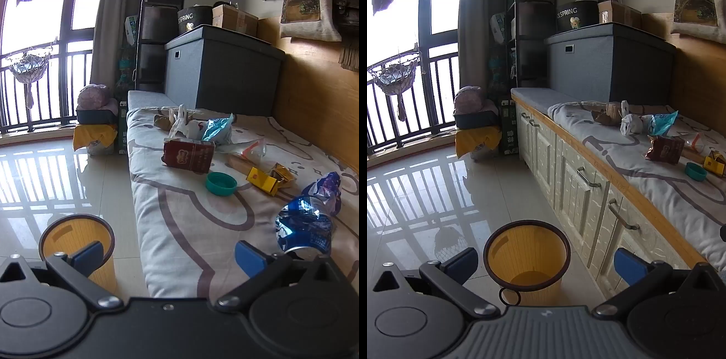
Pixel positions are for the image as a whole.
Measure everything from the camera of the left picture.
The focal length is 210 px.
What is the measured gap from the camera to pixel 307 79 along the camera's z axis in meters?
0.59

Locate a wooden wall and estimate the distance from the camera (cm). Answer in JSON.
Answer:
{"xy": [332, 110], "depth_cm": 50.8}

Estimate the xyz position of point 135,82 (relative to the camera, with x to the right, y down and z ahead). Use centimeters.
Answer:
(-29.8, -68.2, 130.4)

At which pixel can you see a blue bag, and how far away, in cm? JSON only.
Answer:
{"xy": [216, 129], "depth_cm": 43.0}

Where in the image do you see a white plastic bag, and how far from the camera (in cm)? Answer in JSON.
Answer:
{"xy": [180, 124], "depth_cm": 47.5}

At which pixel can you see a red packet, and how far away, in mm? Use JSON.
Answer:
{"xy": [189, 156], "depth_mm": 348}

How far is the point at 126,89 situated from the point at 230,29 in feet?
3.75

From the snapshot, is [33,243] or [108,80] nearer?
[33,243]

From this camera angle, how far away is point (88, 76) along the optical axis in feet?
5.66

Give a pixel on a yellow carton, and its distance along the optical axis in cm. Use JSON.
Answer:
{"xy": [263, 180], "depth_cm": 32.7}

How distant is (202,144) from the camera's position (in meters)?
0.34

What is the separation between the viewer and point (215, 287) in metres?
0.17

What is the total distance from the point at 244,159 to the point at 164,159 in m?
0.16

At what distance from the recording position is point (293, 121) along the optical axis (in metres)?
0.69

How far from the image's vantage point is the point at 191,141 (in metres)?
0.34

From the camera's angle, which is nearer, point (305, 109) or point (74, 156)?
point (305, 109)

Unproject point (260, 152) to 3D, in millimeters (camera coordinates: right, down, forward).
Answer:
(162, -55, 389)

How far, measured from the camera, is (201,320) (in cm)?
4.7

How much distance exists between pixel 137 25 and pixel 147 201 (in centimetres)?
174.9

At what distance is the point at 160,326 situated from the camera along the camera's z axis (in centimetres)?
4.4

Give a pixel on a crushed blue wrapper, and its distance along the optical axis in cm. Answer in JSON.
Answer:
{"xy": [303, 223], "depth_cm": 20.0}

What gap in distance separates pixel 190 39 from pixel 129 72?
43.47 inches
